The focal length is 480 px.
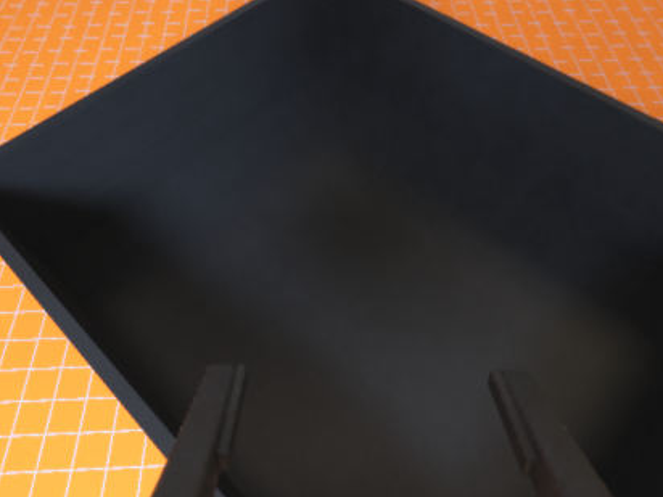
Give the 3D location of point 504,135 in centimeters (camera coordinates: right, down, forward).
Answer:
(10.2, -6.7, 28.5)

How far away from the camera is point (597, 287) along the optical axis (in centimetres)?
26.4

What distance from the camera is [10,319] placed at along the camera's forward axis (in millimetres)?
253

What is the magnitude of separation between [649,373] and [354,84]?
0.827 feet

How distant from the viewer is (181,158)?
0.297 m

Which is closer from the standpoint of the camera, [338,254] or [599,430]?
[599,430]

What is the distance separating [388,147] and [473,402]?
16.7 cm

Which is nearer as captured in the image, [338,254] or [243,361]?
[243,361]

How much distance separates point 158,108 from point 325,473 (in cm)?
20.5

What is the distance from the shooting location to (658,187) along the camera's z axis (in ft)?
0.785

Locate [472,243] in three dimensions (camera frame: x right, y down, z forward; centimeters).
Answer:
(8.1, -0.3, 27.8)

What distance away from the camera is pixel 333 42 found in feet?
1.098

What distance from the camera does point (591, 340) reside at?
0.248 metres

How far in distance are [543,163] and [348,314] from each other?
0.468 feet

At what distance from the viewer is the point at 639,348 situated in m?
0.247

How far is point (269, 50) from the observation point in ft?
0.981
